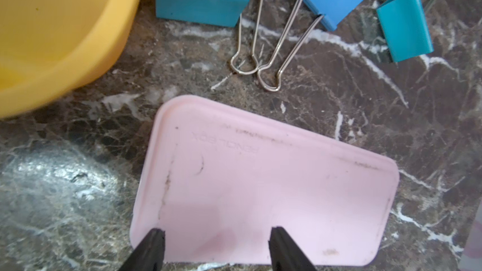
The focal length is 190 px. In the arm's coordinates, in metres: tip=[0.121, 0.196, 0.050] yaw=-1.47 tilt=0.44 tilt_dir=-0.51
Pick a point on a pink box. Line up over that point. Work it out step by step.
Pink box: at (268, 190)
Spot straight below the gripper: (208, 222)
Gap right in the image ≈ 0.039 m
Gap up in the image ≈ 0.013 m
Image right, in the arm's axes = (cos(yaw), sin(yaw)) = (cos(-1.47), sin(-1.47)) = (0.101, -0.995)
Image up, in the arm's axes = (-sin(yaw), cos(yaw)) = (0.995, 0.101)
Move = gap right × image right + gap up × image up = 0.039 × (0.101, -0.995) + 0.013 × (0.995, 0.101) = (0.017, -0.037) m
Target = tip + move = (0.121, 0.196) + (0.017, -0.037) = (0.138, 0.159) m
Length of the move = √(0.017² + (-0.037)²) = 0.041 m
Lined up before the move (within 0.02 m)? 0.041 ≥ 0.02, so no
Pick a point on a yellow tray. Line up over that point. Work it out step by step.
Yellow tray: at (33, 99)
Spot straight below the gripper: (208, 222)
Gap right in the image ≈ -0.057 m
Gap up in the image ≈ 0.062 m
Image right, in the arm's axes = (cos(yaw), sin(yaw)) = (cos(-1.47), sin(-1.47)) = (0.101, -0.995)
Image up, in the arm's axes = (-sin(yaw), cos(yaw)) = (0.995, 0.101)
Move = gap right × image right + gap up × image up = -0.057 × (0.101, -0.995) + 0.062 × (0.995, 0.101) = (0.056, 0.063) m
Target = tip + move = (0.121, 0.196) + (0.056, 0.063) = (0.177, 0.259) m
Length of the move = √(0.056² + 0.063²) = 0.084 m
Lined up before the move (within 0.02 m)? 0.084 ≥ 0.02, so no
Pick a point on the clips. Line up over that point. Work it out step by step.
Clips: at (200, 2)
Spot straight below the gripper: (208, 222)
Gap right in the image ≈ -0.003 m
Gap up in the image ≈ 0.115 m
Image right, in the arm's axes = (cos(yaw), sin(yaw)) = (cos(-1.47), sin(-1.47)) = (0.101, -0.995)
Image up, in the arm's axes = (-sin(yaw), cos(yaw)) = (0.995, 0.101)
Move = gap right × image right + gap up × image up = -0.003 × (0.101, -0.995) + 0.115 × (0.995, 0.101) = (0.114, 0.015) m
Target = tip + move = (0.121, 0.196) + (0.114, 0.015) = (0.235, 0.211) m
Length of the move = √(0.114² + 0.015²) = 0.115 m
Lined up before the move (within 0.02 m)? 0.115 ≥ 0.02, so no
